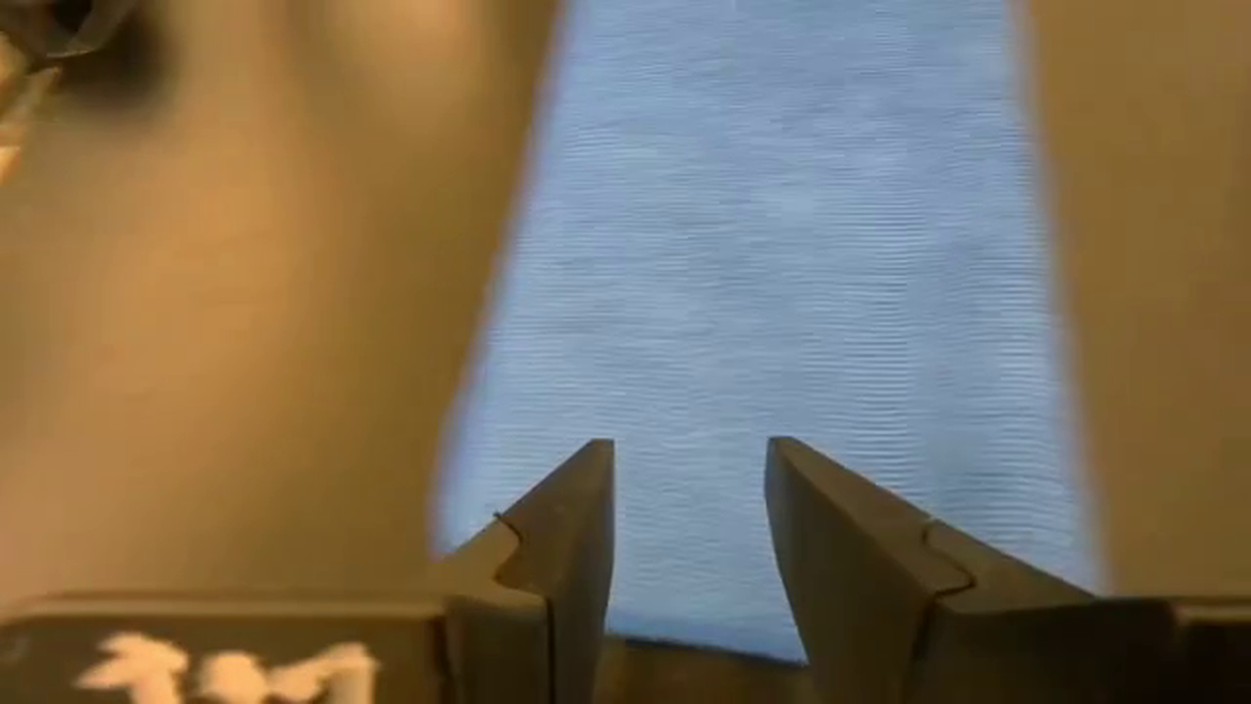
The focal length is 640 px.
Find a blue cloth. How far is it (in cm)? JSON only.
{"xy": [784, 255], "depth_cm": 17.8}
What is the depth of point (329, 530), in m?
0.163
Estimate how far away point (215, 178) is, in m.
0.221
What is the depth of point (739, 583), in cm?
14.5
